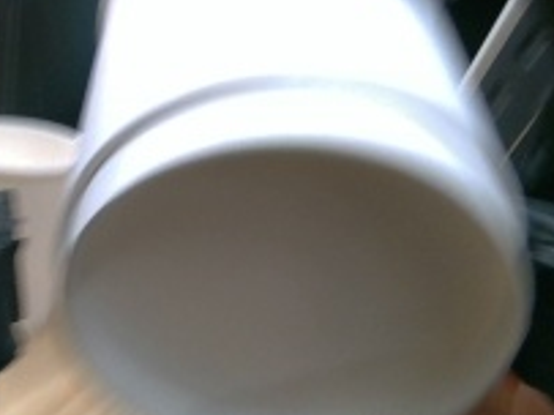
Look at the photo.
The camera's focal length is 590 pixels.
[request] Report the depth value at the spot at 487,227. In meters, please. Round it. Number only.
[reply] 0.07
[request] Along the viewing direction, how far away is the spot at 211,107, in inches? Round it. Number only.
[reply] 3
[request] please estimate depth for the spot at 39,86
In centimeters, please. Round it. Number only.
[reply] 151
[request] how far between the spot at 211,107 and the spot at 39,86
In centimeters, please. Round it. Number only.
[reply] 159
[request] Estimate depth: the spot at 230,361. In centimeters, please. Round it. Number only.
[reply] 10
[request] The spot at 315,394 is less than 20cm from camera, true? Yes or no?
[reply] Yes
